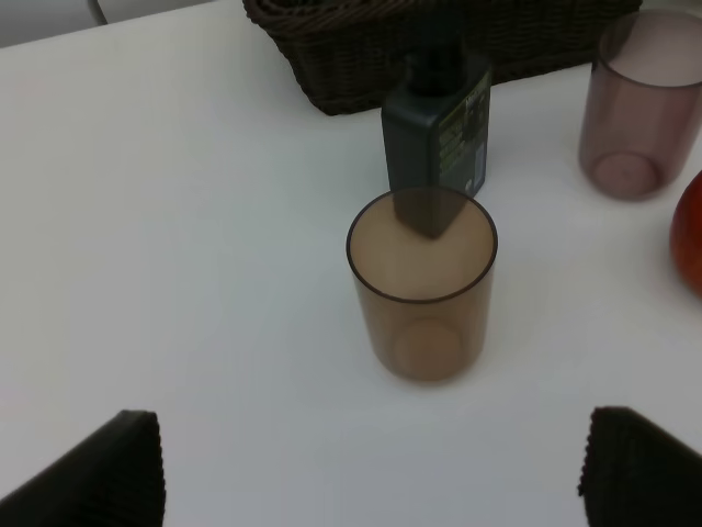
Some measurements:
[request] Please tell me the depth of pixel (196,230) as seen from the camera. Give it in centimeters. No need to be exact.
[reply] 47
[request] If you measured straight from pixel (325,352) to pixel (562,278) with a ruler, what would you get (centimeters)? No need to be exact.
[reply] 15
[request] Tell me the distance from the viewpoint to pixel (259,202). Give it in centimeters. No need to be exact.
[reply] 48
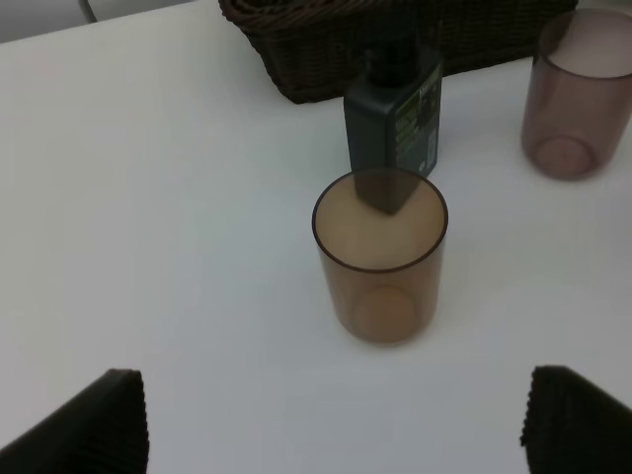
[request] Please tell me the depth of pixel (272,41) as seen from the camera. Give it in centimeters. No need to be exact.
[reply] 46
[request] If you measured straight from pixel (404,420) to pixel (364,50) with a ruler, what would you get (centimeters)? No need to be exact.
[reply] 22
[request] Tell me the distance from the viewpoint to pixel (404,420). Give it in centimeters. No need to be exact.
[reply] 35
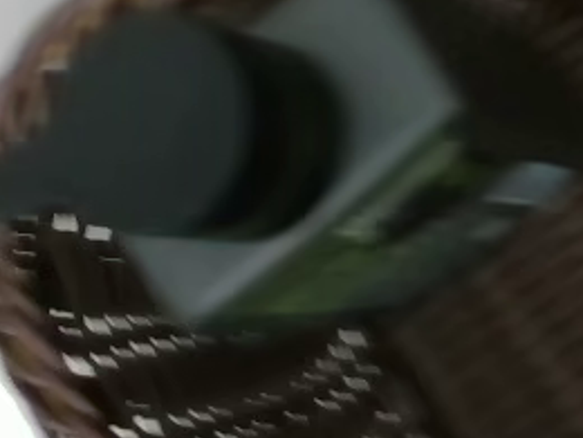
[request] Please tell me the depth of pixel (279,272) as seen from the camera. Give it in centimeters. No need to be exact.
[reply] 22
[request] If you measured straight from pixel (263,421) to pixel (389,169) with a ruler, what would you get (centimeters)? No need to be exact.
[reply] 9
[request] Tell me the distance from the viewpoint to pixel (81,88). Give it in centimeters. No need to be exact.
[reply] 19
